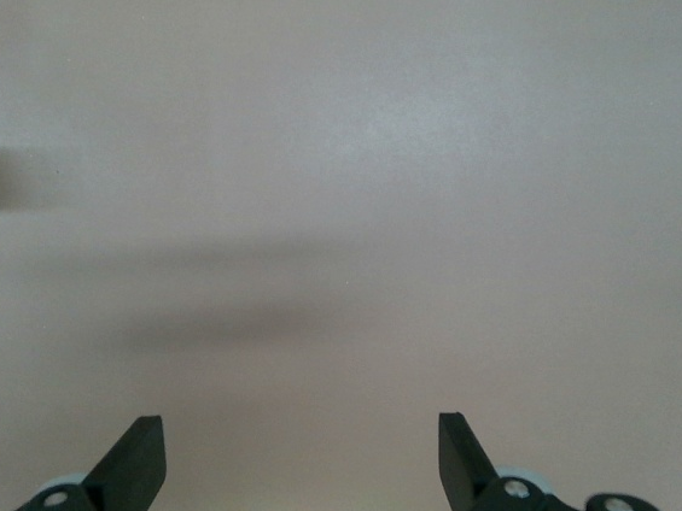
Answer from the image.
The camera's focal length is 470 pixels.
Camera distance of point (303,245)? Approximately 60.6cm.
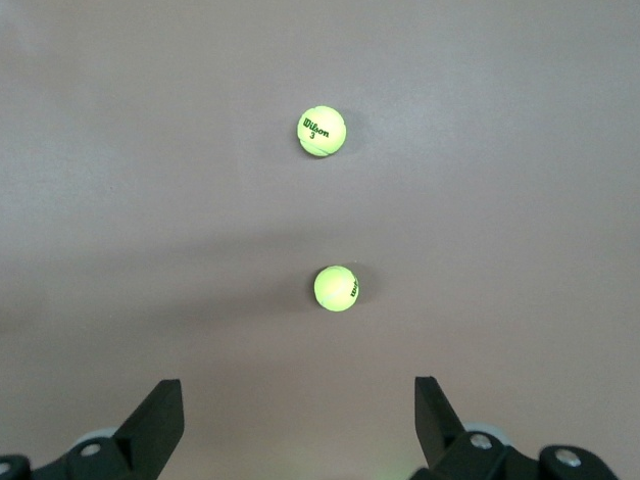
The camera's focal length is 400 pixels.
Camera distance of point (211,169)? Approximately 60.7cm.
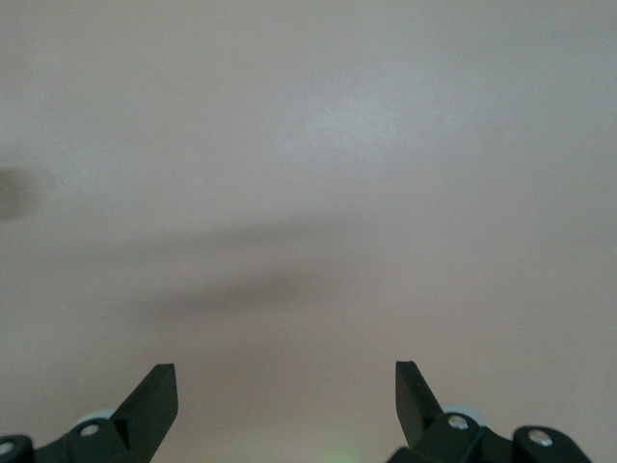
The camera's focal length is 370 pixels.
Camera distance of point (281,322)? Approximately 63.0cm.
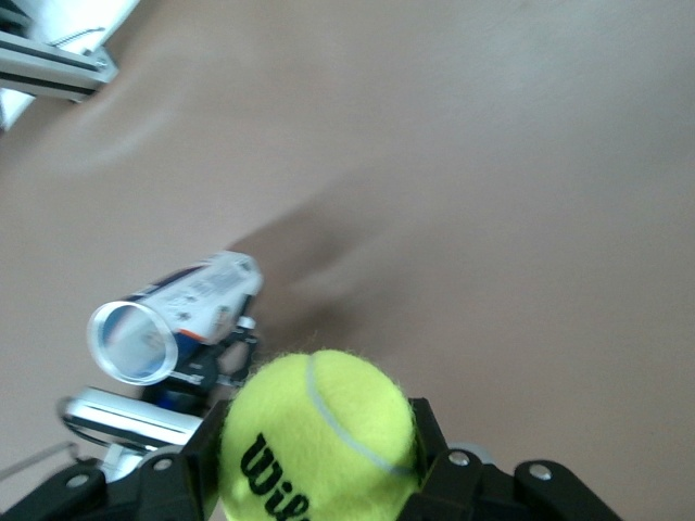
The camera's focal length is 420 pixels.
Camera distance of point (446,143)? Approximately 45.9cm.
